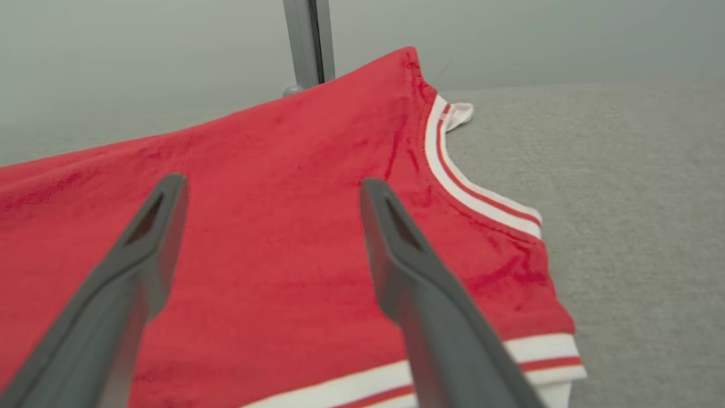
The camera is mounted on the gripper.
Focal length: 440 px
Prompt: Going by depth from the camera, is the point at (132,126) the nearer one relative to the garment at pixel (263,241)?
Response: Nope

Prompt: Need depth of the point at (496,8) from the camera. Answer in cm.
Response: About 61.7 cm

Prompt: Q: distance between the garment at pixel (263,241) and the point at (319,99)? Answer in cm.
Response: About 13.3 cm

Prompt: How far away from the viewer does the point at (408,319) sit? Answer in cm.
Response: About 8.3 cm

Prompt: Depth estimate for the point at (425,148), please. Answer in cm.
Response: About 30.1 cm

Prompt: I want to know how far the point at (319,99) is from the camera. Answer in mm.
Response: About 330 mm

